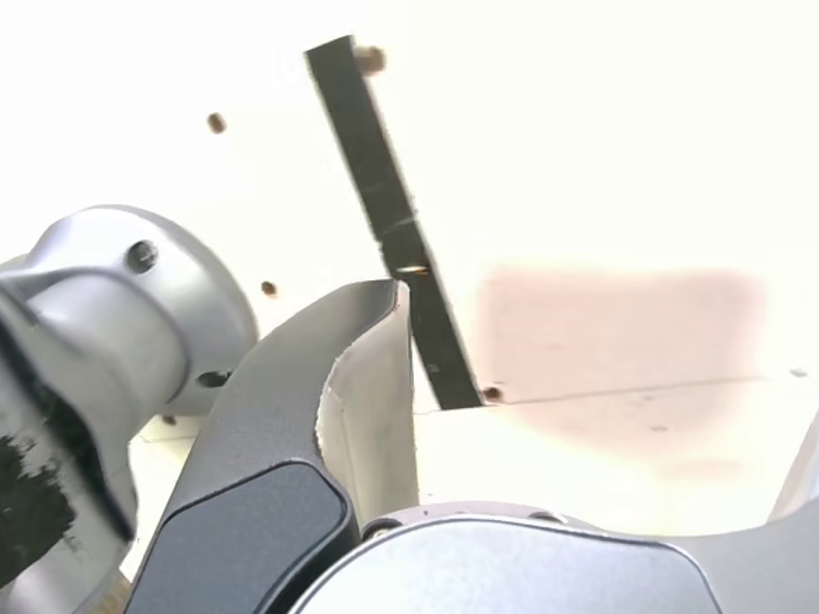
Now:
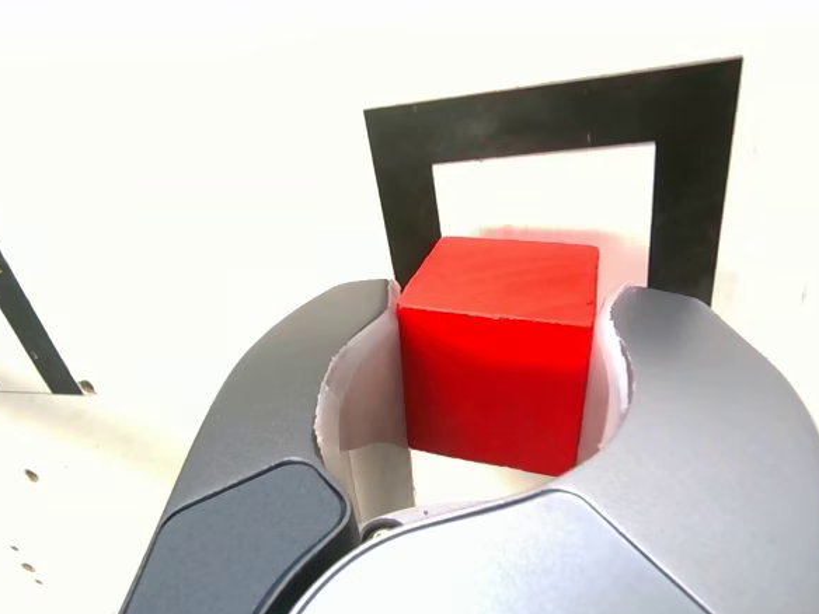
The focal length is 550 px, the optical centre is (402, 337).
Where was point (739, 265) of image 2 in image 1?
out of view
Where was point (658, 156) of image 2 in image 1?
out of view
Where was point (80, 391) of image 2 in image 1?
[480, 402]
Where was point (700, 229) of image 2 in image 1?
out of view
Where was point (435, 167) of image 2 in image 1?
out of view
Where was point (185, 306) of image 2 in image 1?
[675, 272]
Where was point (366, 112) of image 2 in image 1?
out of view
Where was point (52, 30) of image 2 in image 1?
out of view
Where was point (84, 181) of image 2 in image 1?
[582, 139]
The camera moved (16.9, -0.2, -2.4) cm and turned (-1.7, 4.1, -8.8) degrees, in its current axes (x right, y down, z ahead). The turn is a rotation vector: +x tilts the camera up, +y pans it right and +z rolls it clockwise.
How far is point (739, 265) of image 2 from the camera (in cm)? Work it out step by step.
In image 1: out of view, so can't triangulate
Depth ≈ 15.5 cm
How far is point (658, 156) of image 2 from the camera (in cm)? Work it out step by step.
In image 1: out of view, so can't triangulate
Depth ≈ 14.6 cm
